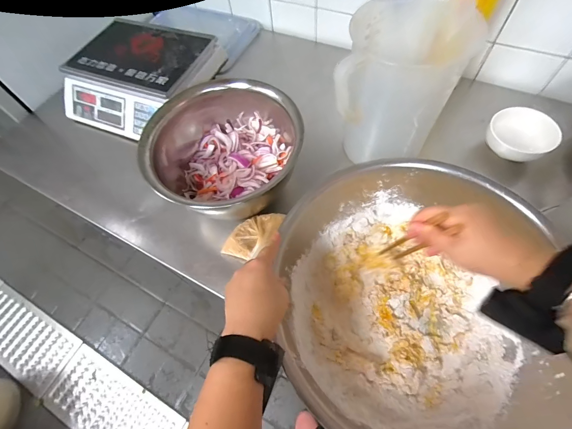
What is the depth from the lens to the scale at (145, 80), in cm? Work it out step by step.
Edge pixels: (77, 122), (187, 30)
Physical size parallel to the image plane ≈ 36.7 cm
Size in pixels = √((187 - 77)² + (122 - 30)²) = 143 px
Focal length ≈ 290 px
Depth = focal length × physical size / size in pixels = 290 × 36.7 / 143 = 74.4 cm
